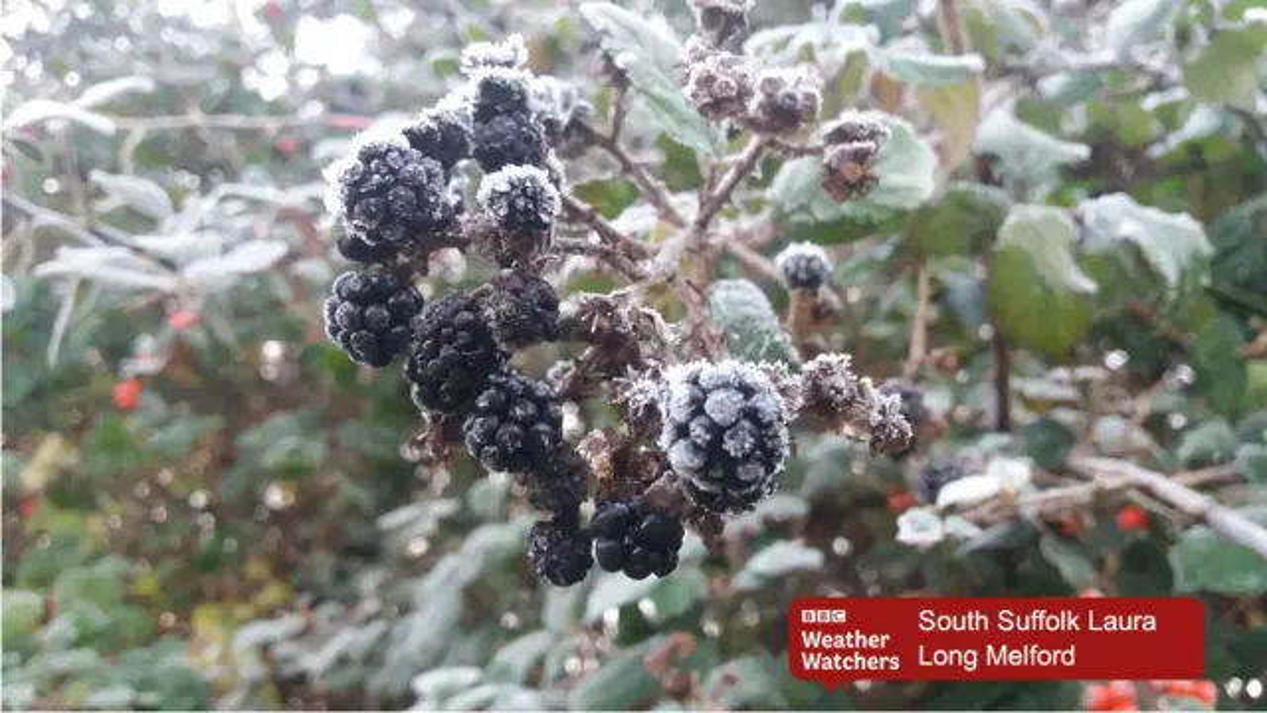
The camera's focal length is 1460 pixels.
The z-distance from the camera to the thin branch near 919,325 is 29.4 cm.
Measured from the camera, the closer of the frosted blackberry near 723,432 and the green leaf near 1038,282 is the frosted blackberry.
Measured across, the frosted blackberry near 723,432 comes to 1.6 cm.
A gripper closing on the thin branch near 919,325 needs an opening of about 0.3 cm.
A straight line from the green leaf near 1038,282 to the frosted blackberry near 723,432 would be 12.4 cm long.
